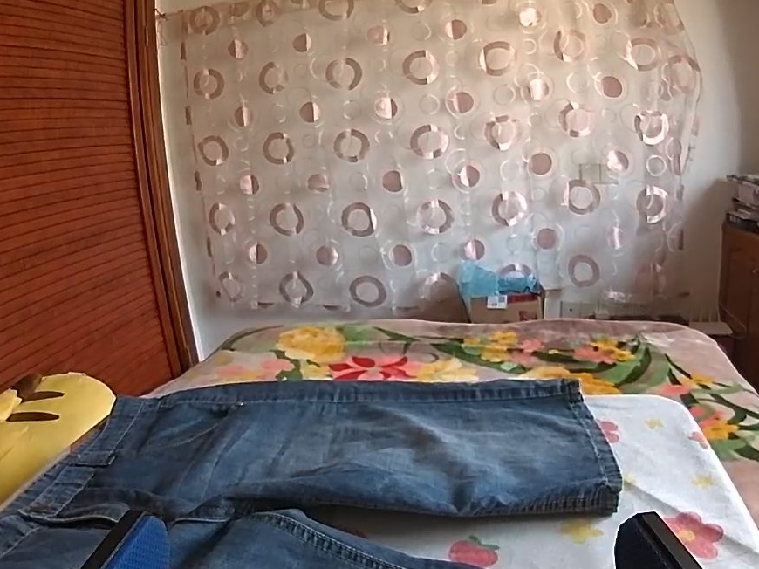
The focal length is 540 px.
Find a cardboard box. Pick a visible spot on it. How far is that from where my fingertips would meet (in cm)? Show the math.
Where the fingertips would meet: at (393, 513), depth ~ 12.9 cm
Cardboard box: at (515, 306), depth ~ 193.5 cm
Ahead = object depth - fingertip depth = 193.5 - 12.9 = 180.6 cm
Right of the fingertips ~ 45.7 cm
Down from the fingertips ~ -24.5 cm
Distance = sqrt(ahead**2 + right**2 + down**2) = sqrt(180.6**2 + 45.7**2 + (-24.5)**2) = 187.9 cm
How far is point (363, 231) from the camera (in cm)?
219.4
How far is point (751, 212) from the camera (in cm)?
169.1
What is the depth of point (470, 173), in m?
2.038
